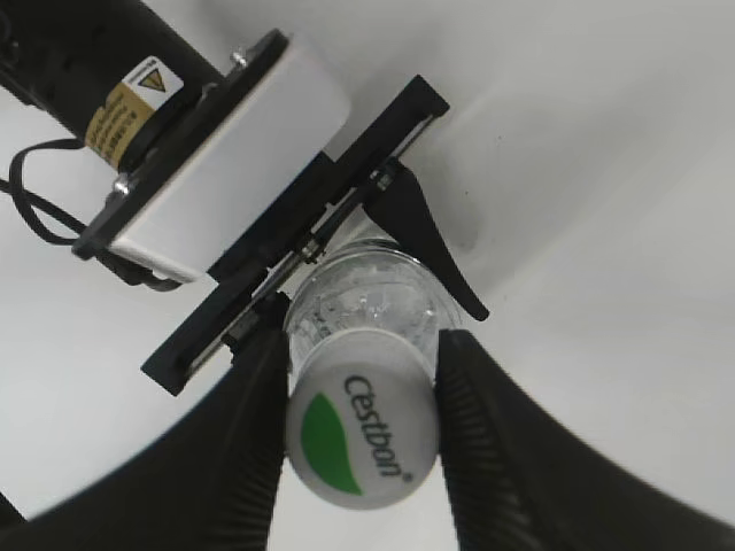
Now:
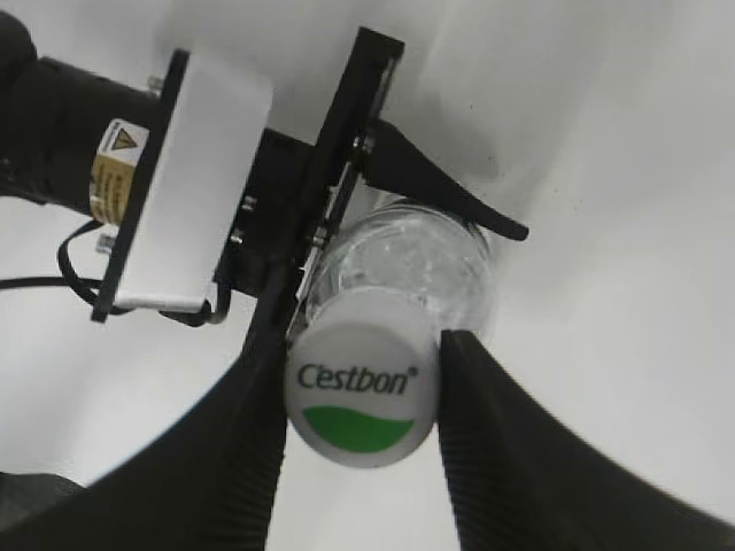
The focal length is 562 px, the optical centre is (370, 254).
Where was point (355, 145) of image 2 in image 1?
[371, 177]
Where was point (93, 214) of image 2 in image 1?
[85, 137]
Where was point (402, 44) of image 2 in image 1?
[448, 106]
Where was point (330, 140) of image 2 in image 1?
[353, 165]
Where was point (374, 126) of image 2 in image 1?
[395, 168]
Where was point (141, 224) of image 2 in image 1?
[173, 184]
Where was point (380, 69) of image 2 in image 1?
[418, 119]
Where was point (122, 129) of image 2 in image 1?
[156, 69]
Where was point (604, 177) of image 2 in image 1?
[557, 288]
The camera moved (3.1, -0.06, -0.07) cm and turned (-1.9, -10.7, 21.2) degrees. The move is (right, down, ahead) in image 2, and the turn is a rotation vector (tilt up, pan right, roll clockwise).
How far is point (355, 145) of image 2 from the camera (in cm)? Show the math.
Match in image 1: (371, 177)
Lens distortion: small
Corrected for the turn = (371, 177) rotated by (1.9, 10.7, -21.2) degrees = (443, 143)
Shift in x = 443 - 355 = 88 px
Pixels from centre = 443 - 370 = 73 px
Depth = (focal length * move right - pixels from centre * move ahead) / shift = (562 * 3.1 - 73 * (-0.07)) / 88 = (1742.2 - (-5.11)) / 88 = 1747.31 / 88 = 19.9 cm
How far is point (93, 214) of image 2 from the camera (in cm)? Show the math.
Match in image 1: (85, 137)
Lens distortion: small
Corrected for the turn = (85, 137) rotated by (1.9, 10.7, -21.2) degrees = (180, 213)
Shift in x = 180 - 93 = 87 px
Pixels from centre = 180 - 370 = -190 px
Depth = (focal length * move right - pixels from centre * move ahead) / shift = (562 * 3.1 - (-190) * (-0.07)) / 87 = (1742.2 - 13.3) / 87 = 1728.9 / 87 = 19.9 cm
